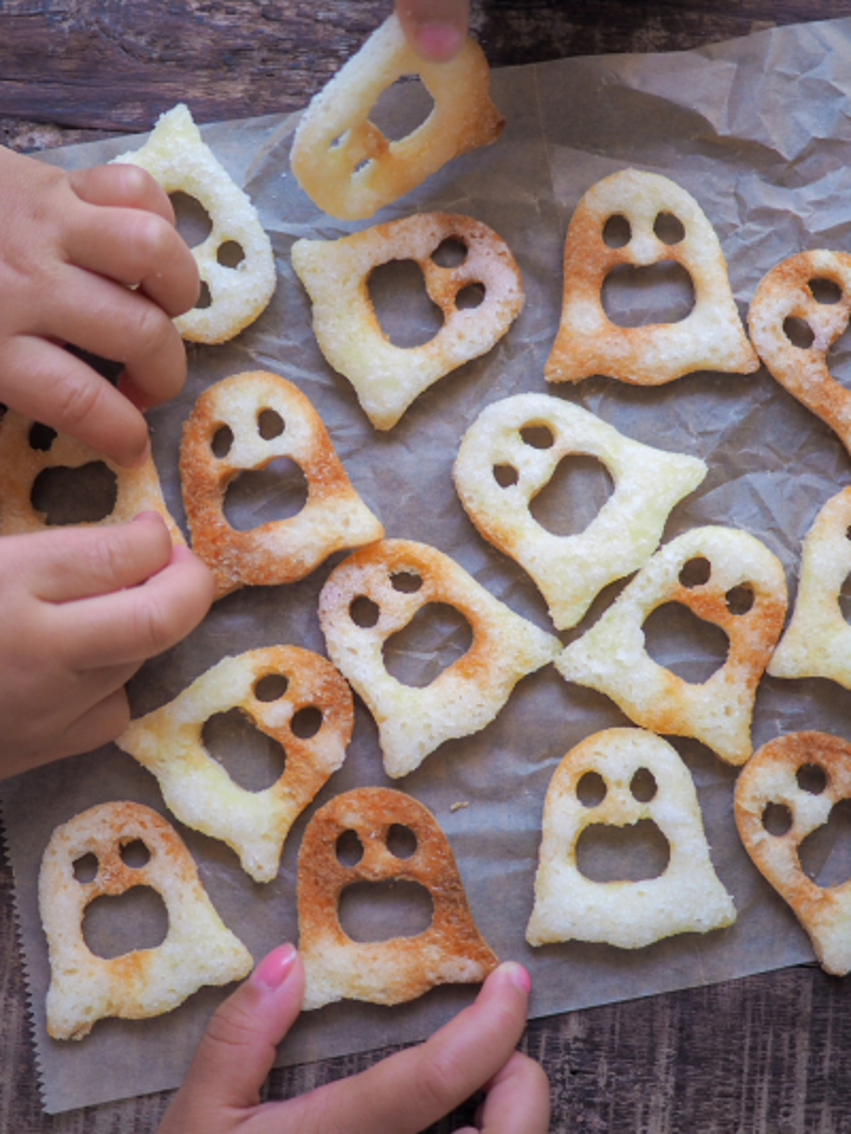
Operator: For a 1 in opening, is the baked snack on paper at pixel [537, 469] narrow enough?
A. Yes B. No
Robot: B
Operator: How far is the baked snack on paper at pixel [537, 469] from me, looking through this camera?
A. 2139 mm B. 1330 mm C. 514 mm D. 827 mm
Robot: C
